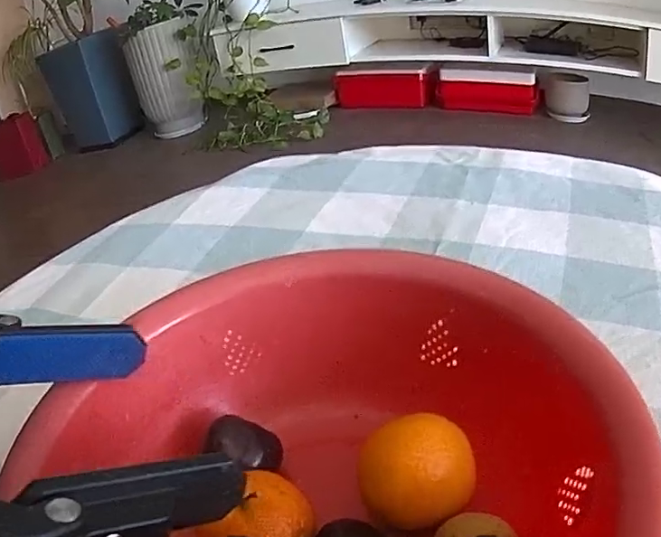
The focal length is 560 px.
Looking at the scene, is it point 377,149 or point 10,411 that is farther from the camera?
point 377,149

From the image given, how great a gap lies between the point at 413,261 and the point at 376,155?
0.827ft

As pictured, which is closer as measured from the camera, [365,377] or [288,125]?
[365,377]

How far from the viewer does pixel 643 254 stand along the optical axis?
0.942 feet

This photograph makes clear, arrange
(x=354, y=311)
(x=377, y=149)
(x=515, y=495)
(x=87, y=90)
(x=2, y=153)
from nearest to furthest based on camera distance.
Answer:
(x=515, y=495)
(x=354, y=311)
(x=377, y=149)
(x=87, y=90)
(x=2, y=153)

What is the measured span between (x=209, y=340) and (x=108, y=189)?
193.8cm

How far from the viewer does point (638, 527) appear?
0.104m

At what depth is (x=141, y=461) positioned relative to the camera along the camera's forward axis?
186 mm

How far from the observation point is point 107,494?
10.0 centimetres

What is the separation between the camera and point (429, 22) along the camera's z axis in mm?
1950

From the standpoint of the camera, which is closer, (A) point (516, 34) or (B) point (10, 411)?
(B) point (10, 411)

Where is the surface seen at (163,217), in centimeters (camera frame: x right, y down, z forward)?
(-12.6, -4.3, 41.0)

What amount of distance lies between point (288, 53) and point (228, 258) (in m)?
1.763

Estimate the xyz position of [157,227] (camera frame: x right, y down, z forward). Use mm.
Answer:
(-126, -34, 397)

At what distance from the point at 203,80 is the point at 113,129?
0.548 m

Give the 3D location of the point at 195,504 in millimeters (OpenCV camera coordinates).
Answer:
(-32, 53, 116)

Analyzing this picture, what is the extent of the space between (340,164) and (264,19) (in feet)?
5.470

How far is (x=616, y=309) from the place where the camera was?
0.250 meters

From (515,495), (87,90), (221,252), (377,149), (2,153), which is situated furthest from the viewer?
(2,153)

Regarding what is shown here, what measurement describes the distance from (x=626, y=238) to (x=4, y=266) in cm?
186.4

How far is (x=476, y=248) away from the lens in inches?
12.23

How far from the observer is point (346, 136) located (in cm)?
185.7

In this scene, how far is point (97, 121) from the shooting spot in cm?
230.3
